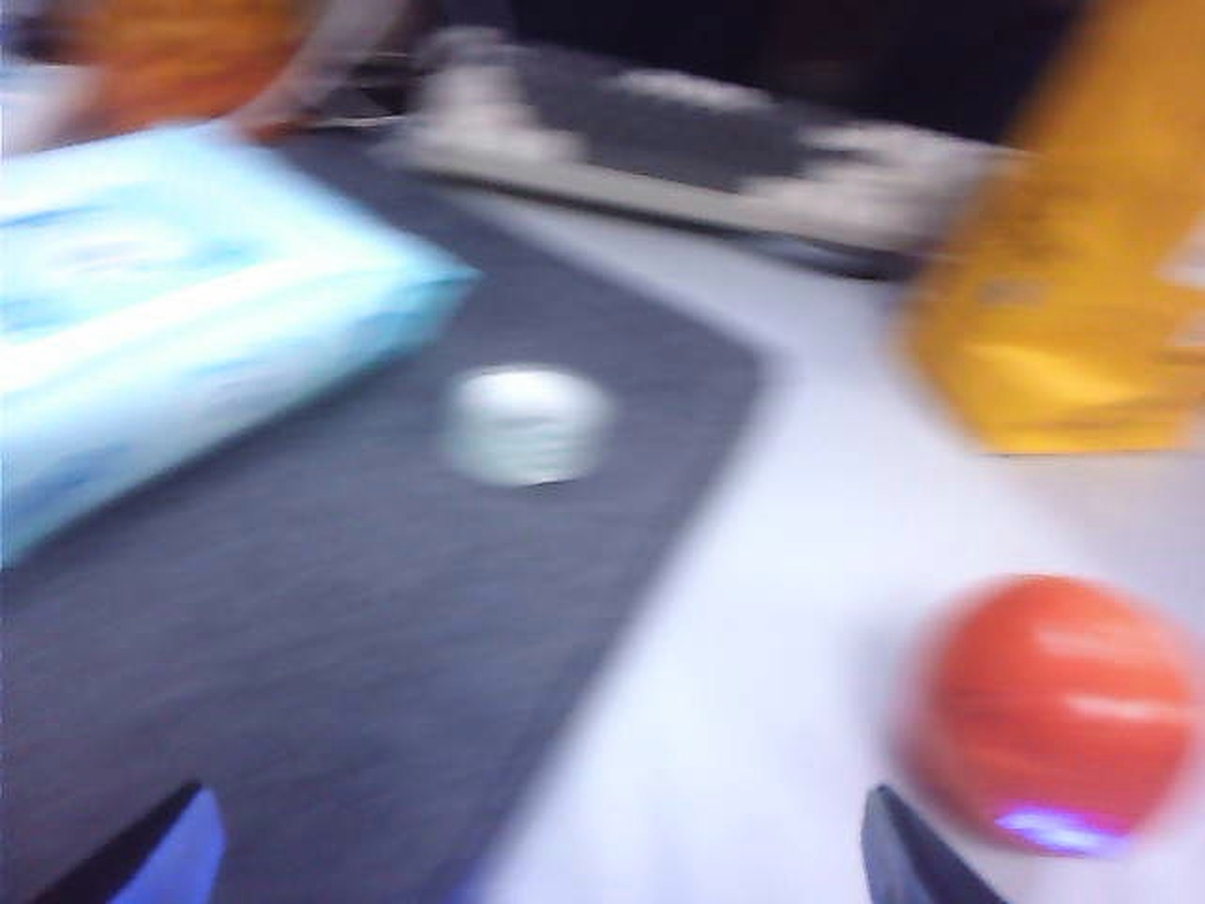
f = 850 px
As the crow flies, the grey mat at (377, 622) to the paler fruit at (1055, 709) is 17cm.
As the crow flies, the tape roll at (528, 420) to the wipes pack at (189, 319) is 10cm.
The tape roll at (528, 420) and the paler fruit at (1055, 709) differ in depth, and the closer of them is the paler fruit.
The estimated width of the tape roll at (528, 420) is 6cm.
